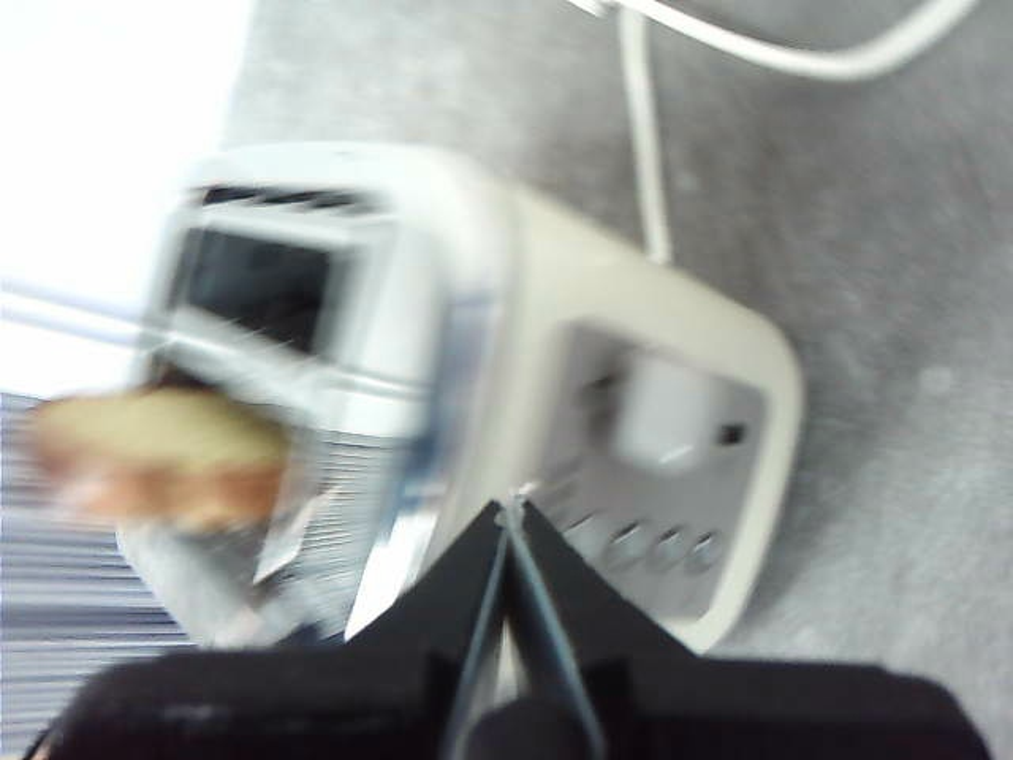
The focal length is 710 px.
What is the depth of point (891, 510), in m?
0.258
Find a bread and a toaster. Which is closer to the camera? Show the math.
Bread: at (184, 458), depth ≈ 20.9 cm
Toaster: at (459, 347), depth ≈ 16.4 cm
Compare the depths: 16.4 < 20.9
Closer: toaster
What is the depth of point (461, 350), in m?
0.164
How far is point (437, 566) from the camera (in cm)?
10.1
